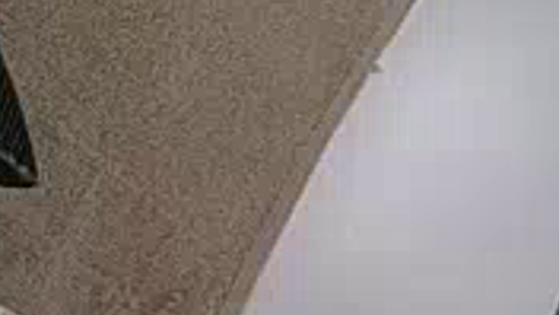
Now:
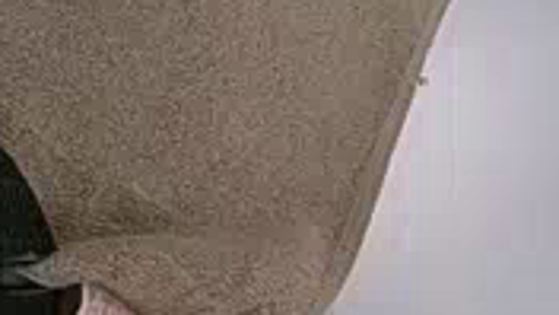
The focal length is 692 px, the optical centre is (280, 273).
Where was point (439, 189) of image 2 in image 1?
[404, 202]
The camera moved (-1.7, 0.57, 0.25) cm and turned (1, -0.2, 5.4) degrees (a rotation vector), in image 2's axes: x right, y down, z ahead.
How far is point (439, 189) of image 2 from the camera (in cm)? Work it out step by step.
In image 1: (404, 202)
Lens distortion: small
With the camera's turn undone = (404, 202) rotated by (-1, 0.2, -5.4) degrees = (400, 203)
Shift in x = 400 - 439 = -39 px
Pixels from centre = 400 - 280 = 120 px
Depth = (focal length * move right - pixels from centre * move ahead) / shift = (692 * (-1.7) - 120 * 0.25) / (-39) = (-1176.4 - 30) / (-39) = -1206.4 / (-39) = 30.9 cm
